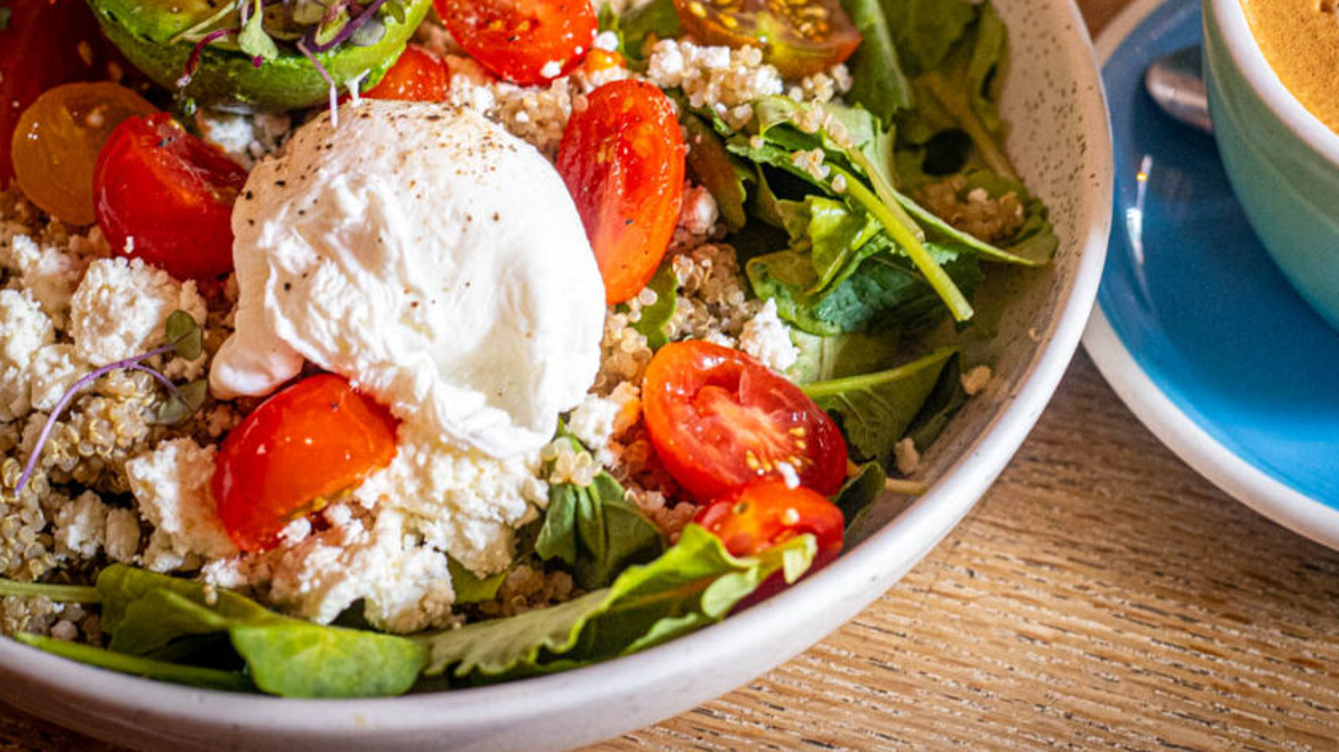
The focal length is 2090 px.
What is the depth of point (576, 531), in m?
0.30
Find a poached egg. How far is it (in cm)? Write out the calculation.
Position in the image: (416, 276)
Endpoints: (238, 201), (600, 351)
Apparent size = √((600 − 238)² + (351 − 201)²) = 392 px
Actual size ≈ 5.7 cm
Distance from the camera = focal length × actual size / apparent size = 2090 × 5.7 / 392 = 30.4 cm
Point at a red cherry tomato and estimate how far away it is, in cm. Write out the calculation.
Position in the image: (624, 180)
Endpoints: (620, 80), (628, 298)
Apparent size = √((628 − 620)² + (298 − 80)²) = 218 px
Actual size ≈ 3.4 cm
Distance from the camera = focal length × actual size / apparent size = 2090 × 3.4 / 218 = 32.6 cm
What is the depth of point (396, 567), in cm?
29.7
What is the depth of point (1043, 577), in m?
0.32
